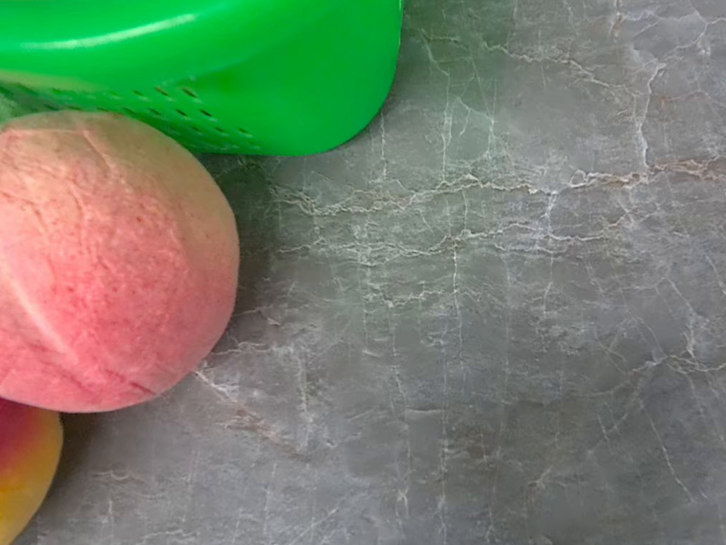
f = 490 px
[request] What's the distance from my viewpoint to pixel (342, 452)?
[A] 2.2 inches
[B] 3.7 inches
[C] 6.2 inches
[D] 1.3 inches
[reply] C
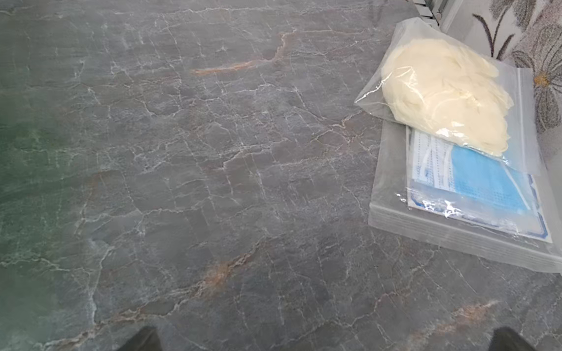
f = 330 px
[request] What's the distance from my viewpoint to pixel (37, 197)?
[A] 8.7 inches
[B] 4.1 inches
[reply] A
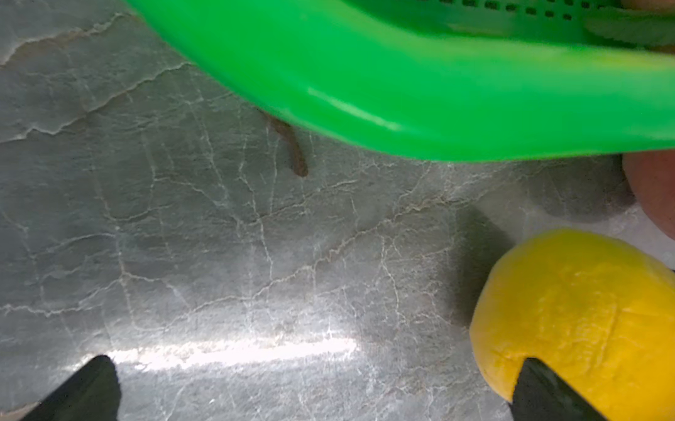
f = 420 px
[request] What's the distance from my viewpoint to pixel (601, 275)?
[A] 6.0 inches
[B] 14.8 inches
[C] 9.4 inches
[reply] A
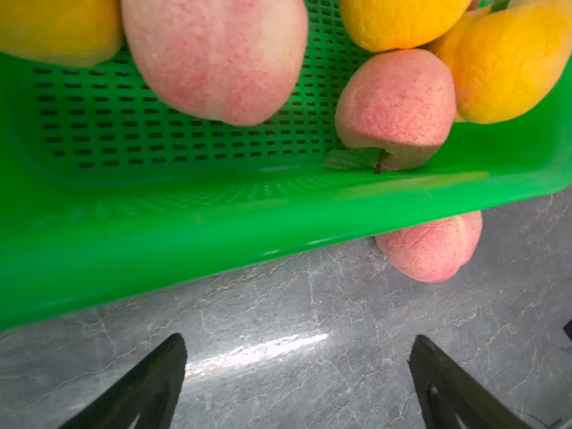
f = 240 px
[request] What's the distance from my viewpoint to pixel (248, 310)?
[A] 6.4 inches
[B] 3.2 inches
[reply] A
